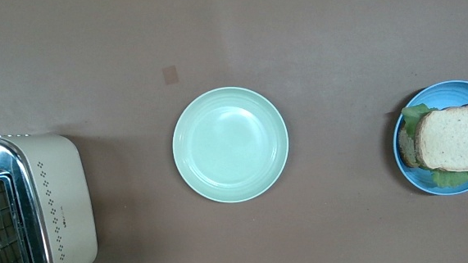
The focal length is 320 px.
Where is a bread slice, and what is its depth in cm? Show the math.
Pixel: (442, 130)
Endpoints: (441, 110), (441, 169)
Span in pixels = 169 − 110 = 59 px
Physical span ≈ 9.5 cm
Distance = focal length × physical span / span in pixels = 320 × 9.5 / 59 = 51.5 cm
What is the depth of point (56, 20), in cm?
54.4
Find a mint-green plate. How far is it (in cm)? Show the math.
Pixel: (231, 138)
Endpoints: (173, 144), (288, 144)
Span in pixels = 288 − 173 = 115 px
Physical span ≈ 19.8 cm
Distance = focal length × physical span / span in pixels = 320 × 19.8 / 115 = 55.1 cm
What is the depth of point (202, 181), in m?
0.565
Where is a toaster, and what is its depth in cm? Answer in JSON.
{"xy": [21, 241], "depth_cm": 40.6}
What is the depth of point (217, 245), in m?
0.592
